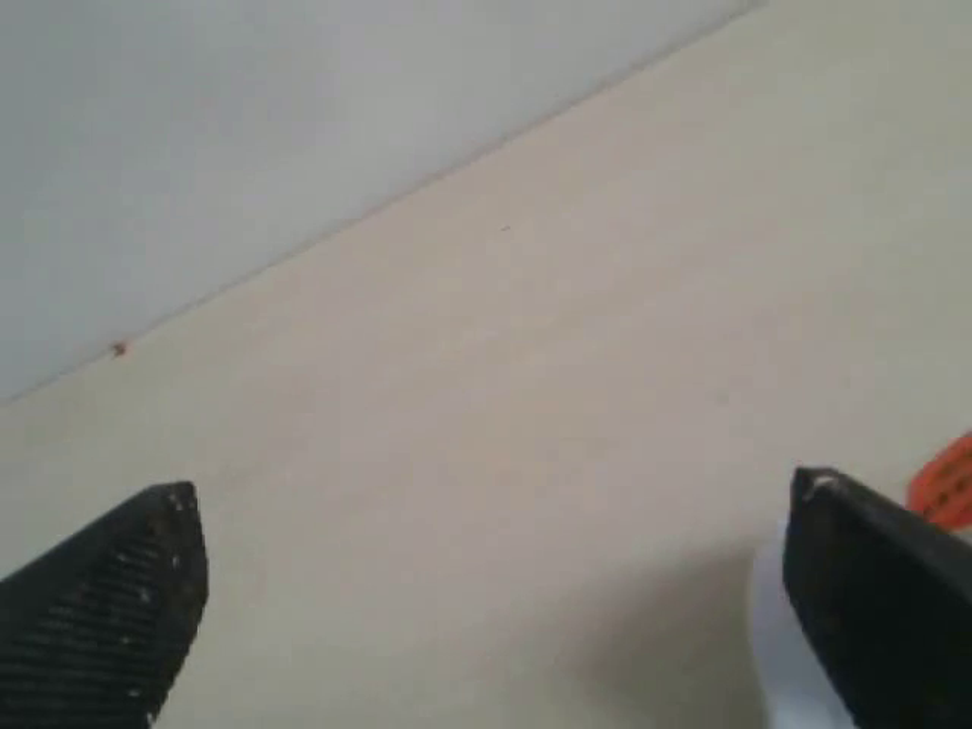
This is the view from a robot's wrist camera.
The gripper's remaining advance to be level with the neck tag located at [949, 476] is 2.6 in.
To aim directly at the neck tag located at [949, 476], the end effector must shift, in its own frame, down.
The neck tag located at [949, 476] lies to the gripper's right.
